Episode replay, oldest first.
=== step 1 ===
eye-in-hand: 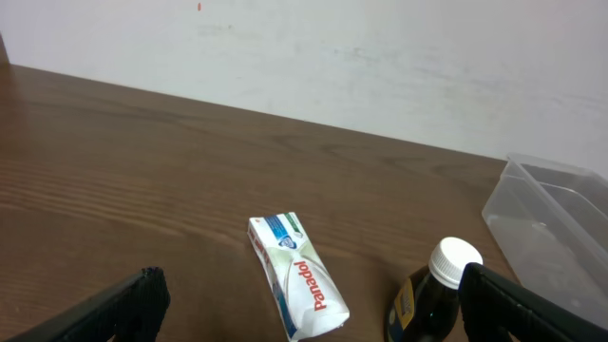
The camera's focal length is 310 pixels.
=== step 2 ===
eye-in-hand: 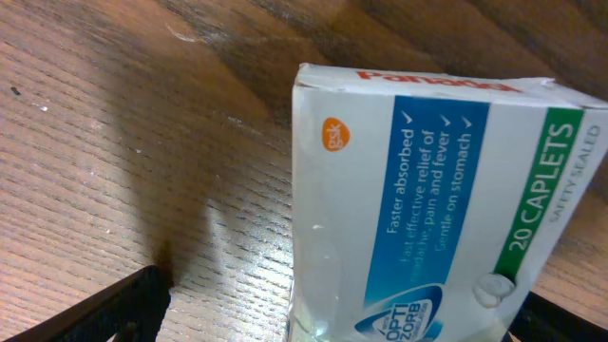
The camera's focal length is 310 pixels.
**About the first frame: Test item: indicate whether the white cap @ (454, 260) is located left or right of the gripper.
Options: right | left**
right

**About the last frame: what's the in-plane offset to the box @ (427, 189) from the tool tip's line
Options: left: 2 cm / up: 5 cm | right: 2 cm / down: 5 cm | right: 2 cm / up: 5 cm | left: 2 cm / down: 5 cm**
right: 2 cm / up: 5 cm

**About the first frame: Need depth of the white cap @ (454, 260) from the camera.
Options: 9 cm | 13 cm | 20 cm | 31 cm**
20 cm

